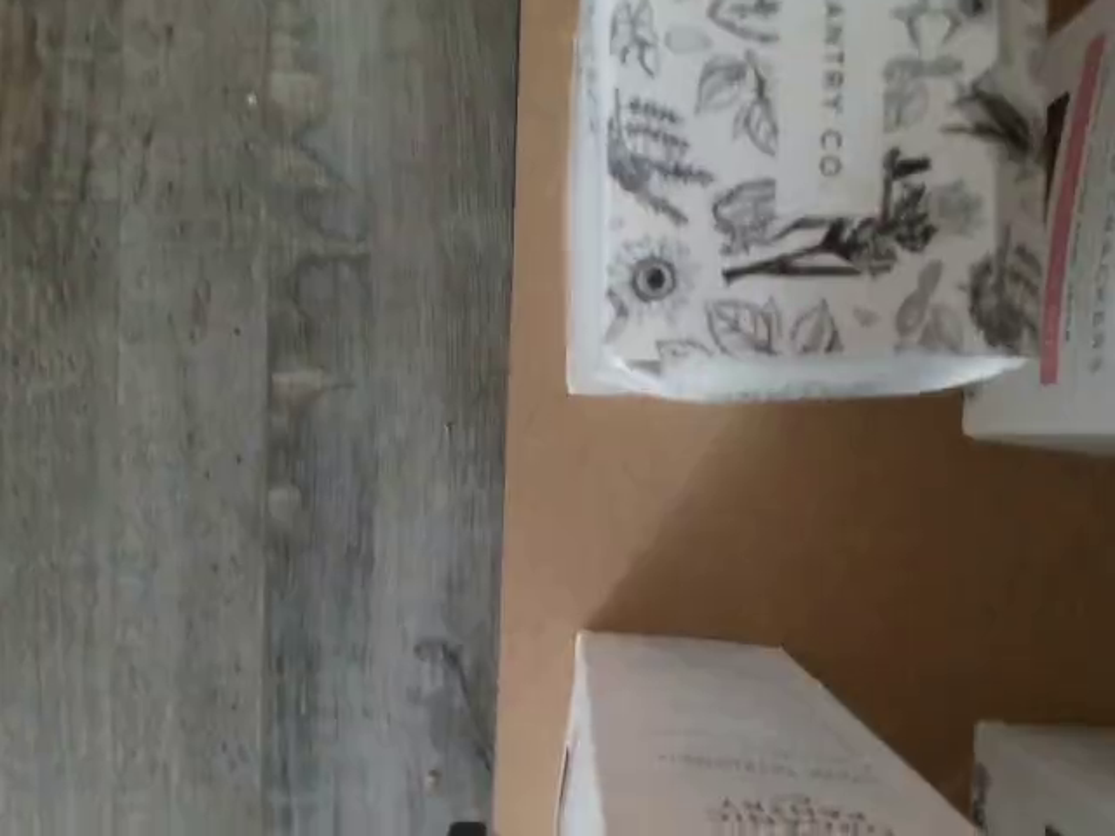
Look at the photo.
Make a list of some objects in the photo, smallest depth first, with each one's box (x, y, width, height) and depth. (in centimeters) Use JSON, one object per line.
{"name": "white floral box", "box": [568, 0, 477, 401], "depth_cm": 14.8}
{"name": "white cardboard box", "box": [556, 634, 420, 202], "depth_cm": 22.1}
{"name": "white cardboard box", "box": [965, 0, 150, 453], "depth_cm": 26.9}
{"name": "white cardboard box", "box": [974, 723, 141, 113], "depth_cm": 29.4}
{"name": "brown cardboard sheet", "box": [495, 0, 620, 836], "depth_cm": 33.5}

